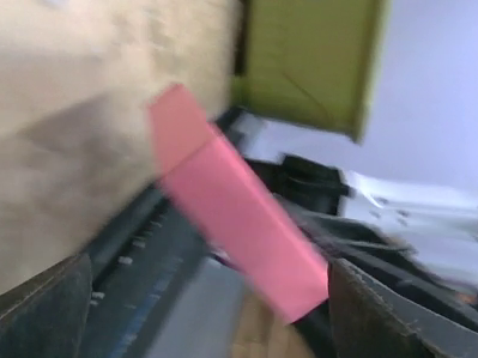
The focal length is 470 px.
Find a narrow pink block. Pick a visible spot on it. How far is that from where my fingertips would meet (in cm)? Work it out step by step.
Where the fingertips would meet: pixel (207, 260), depth: about 14.8 cm
Narrow pink block: pixel (207, 180), depth: about 17.0 cm
Ahead = object depth - fingertip depth = 17.0 - 14.8 = 2.2 cm
Right of the fingertips: about -0.1 cm
Down from the fingertips: about -2.6 cm
Straight-line distance = sqrt(ahead^2 + right^2 + down^2) = sqrt(2.2^2 + (-0.1)^2 + (-2.6)^2) = 3.4 cm
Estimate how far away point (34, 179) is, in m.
0.213
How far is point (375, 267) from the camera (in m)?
0.226
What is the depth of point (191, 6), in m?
0.369
